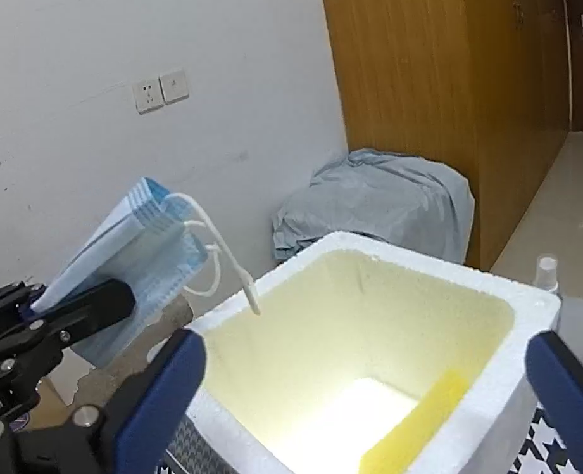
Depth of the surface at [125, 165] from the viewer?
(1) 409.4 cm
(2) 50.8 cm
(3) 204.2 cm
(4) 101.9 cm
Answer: 4
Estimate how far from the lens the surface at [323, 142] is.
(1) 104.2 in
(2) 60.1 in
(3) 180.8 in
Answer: 2
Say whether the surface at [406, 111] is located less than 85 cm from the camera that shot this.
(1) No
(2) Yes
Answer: 1
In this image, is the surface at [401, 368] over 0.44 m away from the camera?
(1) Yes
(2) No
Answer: 2
